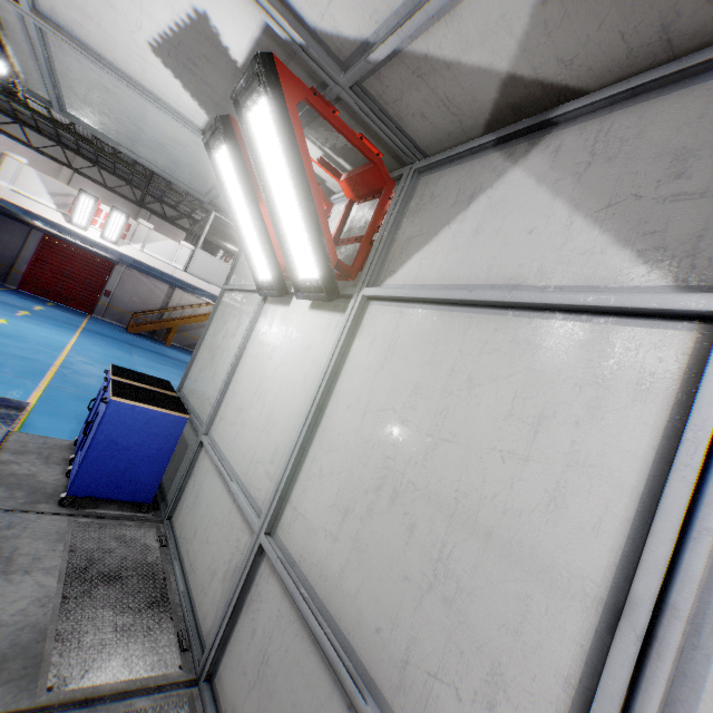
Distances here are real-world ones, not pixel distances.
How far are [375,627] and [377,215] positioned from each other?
267 cm

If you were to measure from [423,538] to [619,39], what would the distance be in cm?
230

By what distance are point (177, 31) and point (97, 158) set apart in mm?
25841

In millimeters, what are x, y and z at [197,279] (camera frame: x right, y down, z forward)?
(-7125, -3475, 16000)

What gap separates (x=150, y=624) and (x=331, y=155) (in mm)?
4057

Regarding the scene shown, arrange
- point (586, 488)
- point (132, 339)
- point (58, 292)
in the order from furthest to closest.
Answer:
point (58, 292)
point (132, 339)
point (586, 488)

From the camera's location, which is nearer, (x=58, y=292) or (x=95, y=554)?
(x=95, y=554)

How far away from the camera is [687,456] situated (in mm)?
1010

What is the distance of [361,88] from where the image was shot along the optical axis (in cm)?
229

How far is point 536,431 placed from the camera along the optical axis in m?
1.40

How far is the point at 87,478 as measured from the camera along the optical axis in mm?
3670

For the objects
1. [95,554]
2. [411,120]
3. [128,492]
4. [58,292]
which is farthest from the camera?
[58,292]

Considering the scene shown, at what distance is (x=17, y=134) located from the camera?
2053 cm

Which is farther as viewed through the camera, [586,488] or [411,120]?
[411,120]

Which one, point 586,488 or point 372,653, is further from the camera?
point 372,653

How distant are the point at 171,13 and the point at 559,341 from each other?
3096mm

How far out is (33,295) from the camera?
71.6 ft

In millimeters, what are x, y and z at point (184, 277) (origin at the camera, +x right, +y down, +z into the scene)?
(-7582, -3460, 15703)

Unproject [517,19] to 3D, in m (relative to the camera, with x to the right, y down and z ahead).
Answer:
(0.71, -1.50, 1.58)

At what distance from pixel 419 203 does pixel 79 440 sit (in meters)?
5.01

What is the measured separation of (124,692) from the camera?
7.18ft

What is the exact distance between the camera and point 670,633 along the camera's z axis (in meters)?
0.92

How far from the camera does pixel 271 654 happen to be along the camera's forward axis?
207 cm
